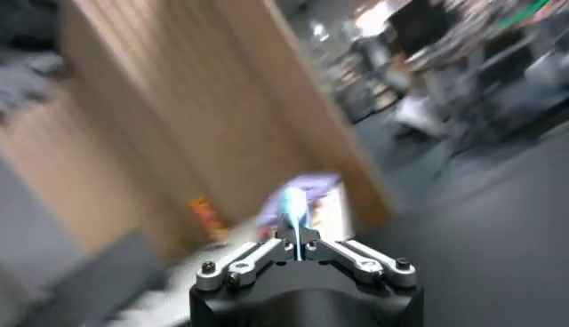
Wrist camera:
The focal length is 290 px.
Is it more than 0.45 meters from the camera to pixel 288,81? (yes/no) Yes
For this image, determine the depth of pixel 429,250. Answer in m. Around 0.5 meters
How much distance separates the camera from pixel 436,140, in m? Around 2.9 meters
